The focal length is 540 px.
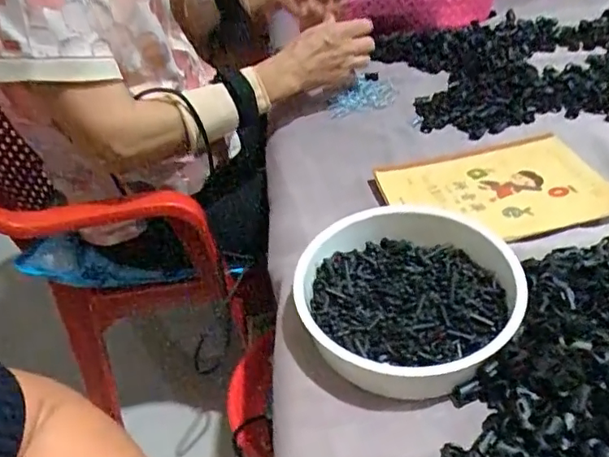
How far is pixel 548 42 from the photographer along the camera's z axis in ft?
2.52

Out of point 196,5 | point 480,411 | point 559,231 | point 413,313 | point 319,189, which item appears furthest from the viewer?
point 196,5

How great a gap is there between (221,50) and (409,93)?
0.34 meters

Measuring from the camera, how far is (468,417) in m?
0.35

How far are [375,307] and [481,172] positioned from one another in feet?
0.75

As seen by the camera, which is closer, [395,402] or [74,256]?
[395,402]

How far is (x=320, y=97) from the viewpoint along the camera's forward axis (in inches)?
27.97

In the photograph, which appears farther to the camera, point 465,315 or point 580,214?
point 580,214

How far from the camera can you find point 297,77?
0.67m

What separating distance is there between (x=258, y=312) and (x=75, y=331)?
374mm

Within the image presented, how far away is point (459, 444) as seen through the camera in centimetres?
33.9

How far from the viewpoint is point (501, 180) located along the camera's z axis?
21.51 inches

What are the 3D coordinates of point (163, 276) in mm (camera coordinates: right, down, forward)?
(-202, 69, 779)

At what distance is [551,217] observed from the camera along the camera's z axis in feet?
1.65

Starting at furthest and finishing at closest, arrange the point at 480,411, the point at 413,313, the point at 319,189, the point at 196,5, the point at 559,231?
the point at 196,5 → the point at 319,189 → the point at 559,231 → the point at 413,313 → the point at 480,411

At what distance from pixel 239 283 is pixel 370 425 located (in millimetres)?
421

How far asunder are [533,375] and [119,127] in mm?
474

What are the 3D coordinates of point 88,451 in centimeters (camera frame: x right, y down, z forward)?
(-11.1, 11.5, 28.2)

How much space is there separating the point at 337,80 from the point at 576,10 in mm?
442

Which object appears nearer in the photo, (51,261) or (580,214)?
(580,214)

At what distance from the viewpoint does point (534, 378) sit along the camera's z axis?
0.34 metres

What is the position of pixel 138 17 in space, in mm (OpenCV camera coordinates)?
(-190, -242, 628)

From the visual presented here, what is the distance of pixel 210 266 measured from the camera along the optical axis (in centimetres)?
74.5
